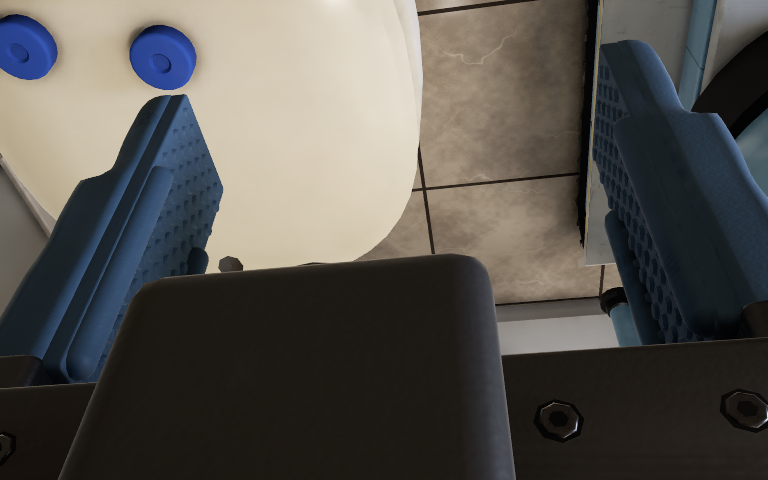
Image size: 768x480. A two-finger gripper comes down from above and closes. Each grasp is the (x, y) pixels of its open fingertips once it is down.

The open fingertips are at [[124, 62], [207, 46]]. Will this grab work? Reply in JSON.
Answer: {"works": true}

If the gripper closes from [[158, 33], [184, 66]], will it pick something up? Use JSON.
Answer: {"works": false, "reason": "too_narrow"}

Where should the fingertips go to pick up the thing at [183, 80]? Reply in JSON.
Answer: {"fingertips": [[121, 28], [207, 77]]}

